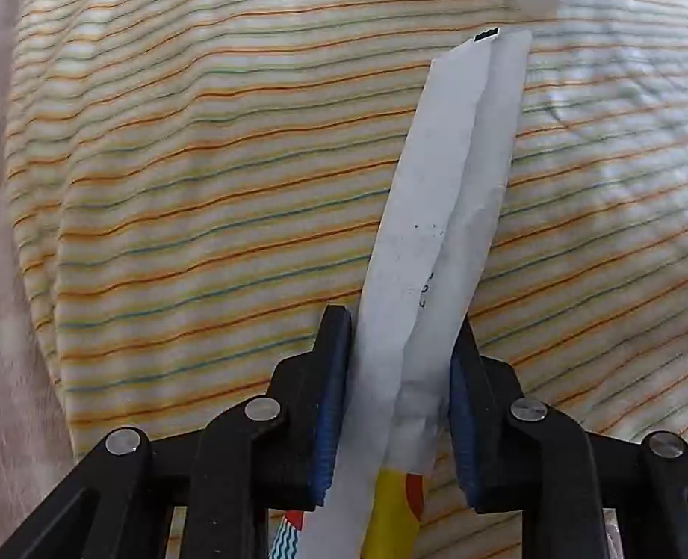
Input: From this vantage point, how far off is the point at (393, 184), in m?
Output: ~0.127 meters
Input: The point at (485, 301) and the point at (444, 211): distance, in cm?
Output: ~3.3 centimeters
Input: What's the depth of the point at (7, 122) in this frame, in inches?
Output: ~5.4 inches
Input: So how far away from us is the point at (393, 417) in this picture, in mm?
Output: ~102 millimeters
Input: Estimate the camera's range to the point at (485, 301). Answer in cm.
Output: ~13.0 centimeters
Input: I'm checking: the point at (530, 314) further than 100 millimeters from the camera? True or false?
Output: true
